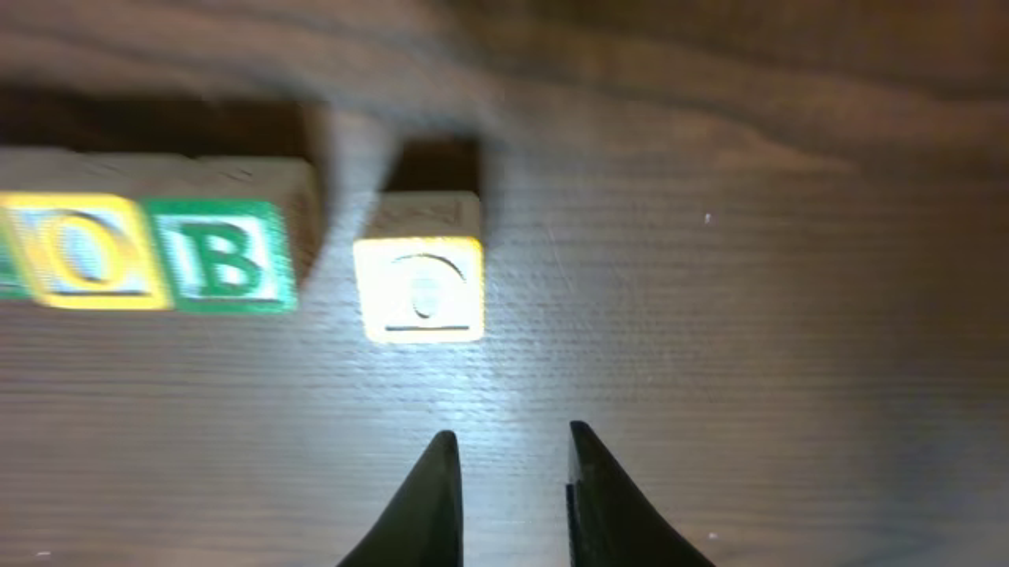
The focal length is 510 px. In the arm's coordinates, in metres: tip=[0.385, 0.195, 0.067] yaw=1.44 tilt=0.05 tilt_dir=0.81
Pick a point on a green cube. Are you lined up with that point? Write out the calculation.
Green cube: at (223, 237)
Where the gripper would land: (491, 287)
Gap right in the image ≈ -0.061 m
Gap up in the image ≈ 0.030 m
Image right, in the arm's axes = (cos(yaw), sin(yaw)) = (cos(1.44), sin(1.44)) = (0.130, 0.991)
Image up, in the arm's axes = (-sin(yaw), cos(yaw)) = (-0.991, 0.130)
Move = gap right · image right + gap up · image up = -0.061 · (0.130, 0.991) + 0.030 · (-0.991, 0.130) = (-0.038, -0.057) m
Goal = tip + move = (0.385, 0.195) + (-0.038, -0.057) = (0.347, 0.138) m
Distance to move = √((-0.038)² + (-0.057)²) = 0.069 m
Lined up (within 0.02 m)? 0.069 ≥ 0.02, so no
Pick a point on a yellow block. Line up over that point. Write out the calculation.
Yellow block: at (79, 238)
Where the gripper would land: (491, 287)
Gap right in the image ≈ -0.093 m
Gap up in the image ≈ 0.031 m
Image right, in the arm's axes = (cos(yaw), sin(yaw)) = (cos(1.44), sin(1.44)) = (0.130, 0.991)
Image up, in the arm's axes = (-sin(yaw), cos(yaw)) = (-0.991, 0.130)
Move = gap right · image right + gap up · image up = -0.093 · (0.130, 0.991) + 0.031 · (-0.991, 0.130) = (-0.043, -0.088) m
Goal = tip + move = (0.385, 0.195) + (-0.043, -0.088) = (0.342, 0.107) m
Distance to move = √((-0.043)² + (-0.088)²) = 0.098 m
Lined up before moving (within 0.02 m)? 0.098 ≥ 0.02, so no
